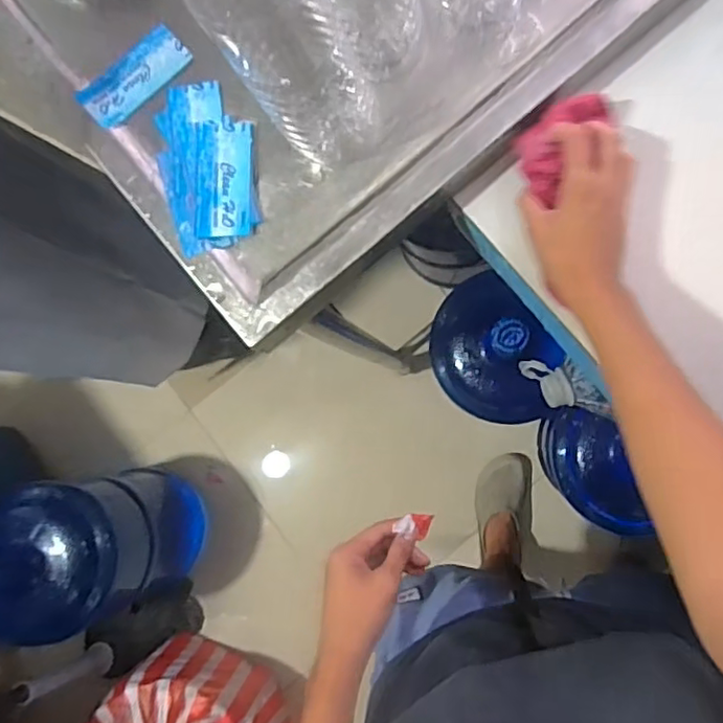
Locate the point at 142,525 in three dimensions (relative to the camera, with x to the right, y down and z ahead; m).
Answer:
(-0.369, 0.289, 1.223)

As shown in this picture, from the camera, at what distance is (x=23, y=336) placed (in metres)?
1.108

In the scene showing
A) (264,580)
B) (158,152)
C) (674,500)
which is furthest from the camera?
(264,580)

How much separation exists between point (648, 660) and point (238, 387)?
3.888 ft

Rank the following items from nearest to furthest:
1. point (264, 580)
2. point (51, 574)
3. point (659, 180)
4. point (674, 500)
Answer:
1. point (674, 500)
2. point (659, 180)
3. point (51, 574)
4. point (264, 580)

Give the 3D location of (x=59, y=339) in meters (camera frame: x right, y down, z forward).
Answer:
(-0.485, -0.042, 1.159)

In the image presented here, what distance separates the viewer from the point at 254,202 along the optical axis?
550 mm

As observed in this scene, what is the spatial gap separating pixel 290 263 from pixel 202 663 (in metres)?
1.098

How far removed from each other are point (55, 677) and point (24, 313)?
70.8cm

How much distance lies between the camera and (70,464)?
165.2 cm

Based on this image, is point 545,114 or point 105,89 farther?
point 105,89

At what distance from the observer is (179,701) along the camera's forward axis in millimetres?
1239

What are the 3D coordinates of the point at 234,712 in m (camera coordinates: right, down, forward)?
(-0.211, 0.637, 1.233)

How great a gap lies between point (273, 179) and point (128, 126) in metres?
0.139

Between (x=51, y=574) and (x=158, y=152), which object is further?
(x=51, y=574)

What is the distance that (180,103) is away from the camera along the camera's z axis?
1.900 ft

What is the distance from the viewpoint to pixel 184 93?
0.579 m

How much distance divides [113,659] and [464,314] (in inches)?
40.58

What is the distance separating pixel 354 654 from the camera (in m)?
0.526

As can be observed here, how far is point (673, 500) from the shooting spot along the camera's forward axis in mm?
344

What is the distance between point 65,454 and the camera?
1.649 meters

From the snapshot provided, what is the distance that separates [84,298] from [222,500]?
575 millimetres

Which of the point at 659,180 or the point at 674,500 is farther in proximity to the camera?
the point at 659,180
